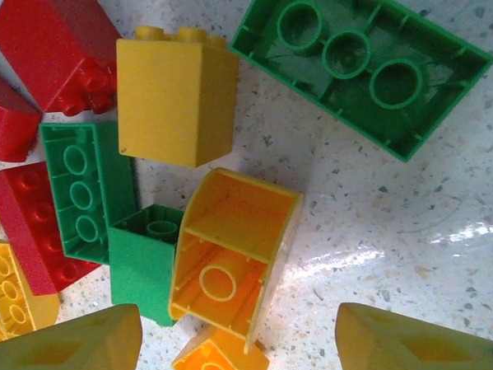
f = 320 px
Distance, please: fingertips to the green lego located at (90, 176). I need it in m. -> approx. 0.094 m
In the approach direction, what's the distance between the fingertips and the red lego located at (4, 121) (m)? -> approx. 0.086 m
I'm teleoperating. How do I nudge the gripper in its own frame to get to the yellow lego located at (176, 78) (m)? -> 0.019 m left; 0.062 m up; 0.038 m forward
Please report the left/right offset of the red lego located at (4, 121) from the gripper. I need it in m. -> 0.112 m left
How far are the fingers' ends from the red block located at (57, 43) (m)? -> approx. 0.113 m
